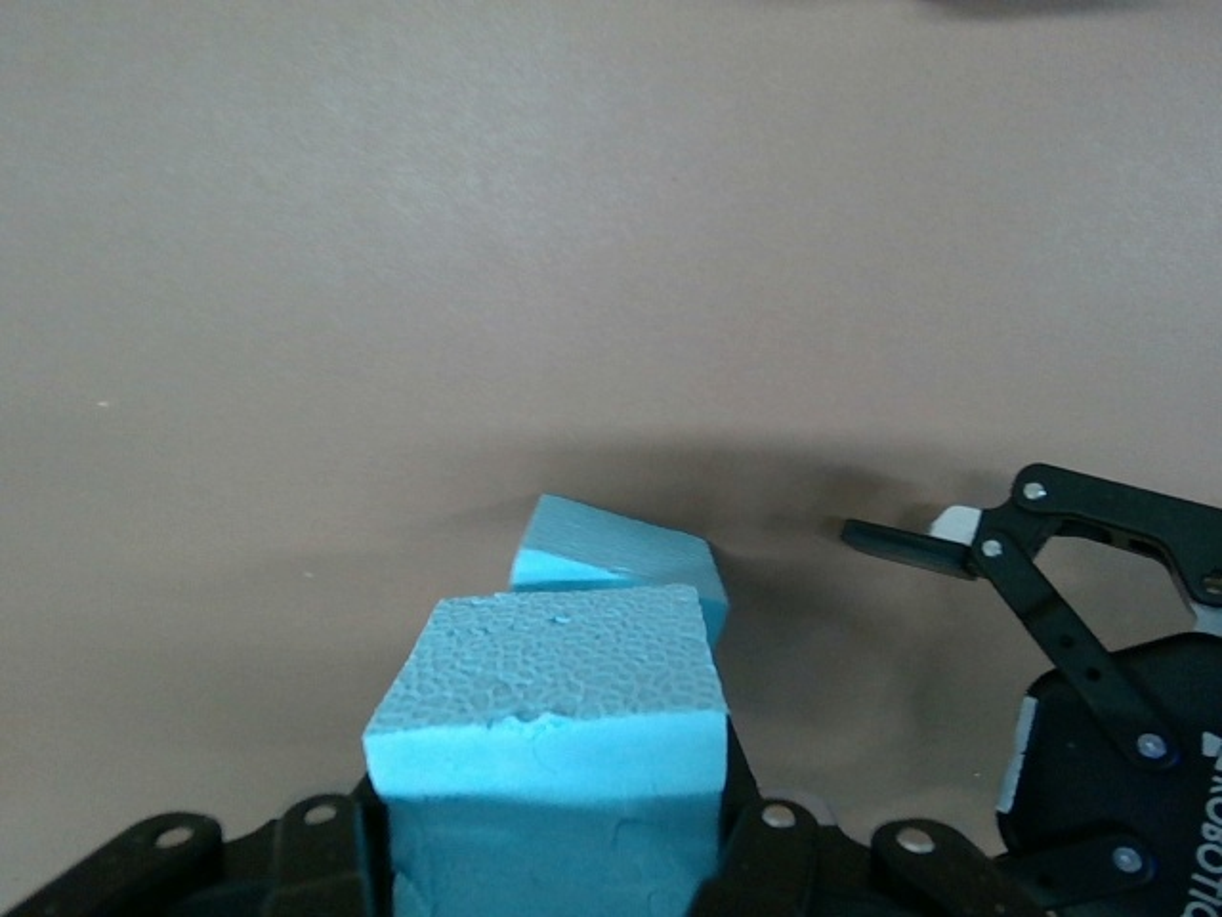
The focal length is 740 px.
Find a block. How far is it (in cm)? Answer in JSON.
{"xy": [579, 545], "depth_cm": 21.2}
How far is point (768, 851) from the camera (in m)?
0.103
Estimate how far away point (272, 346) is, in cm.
24.1
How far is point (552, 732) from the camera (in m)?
0.116
